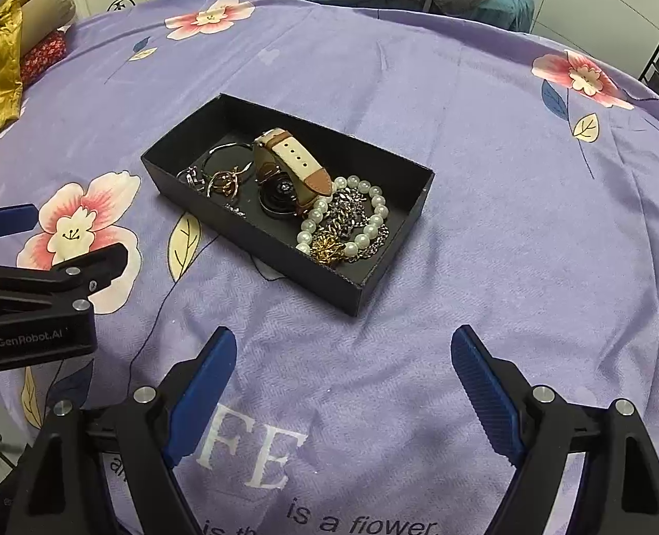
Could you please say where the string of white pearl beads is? Inside the black box
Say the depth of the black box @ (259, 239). 17.9 centimetres
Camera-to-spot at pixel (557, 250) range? 19.5 centimetres
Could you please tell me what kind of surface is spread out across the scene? A purple floral fabric sheet
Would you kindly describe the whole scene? An open black box holding a watch, a pearl bracelet, chains and other jewellery sits on a purple fabric printed with flowers, leaves and lettering. Black gripper fingers with blue pads reach in from the bottom, and part of another black device with a blue pad shows at the left edge. A shiny gold item and a red patterned item are partly visible in the top left corner.
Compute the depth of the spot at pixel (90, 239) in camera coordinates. 21.2 centimetres
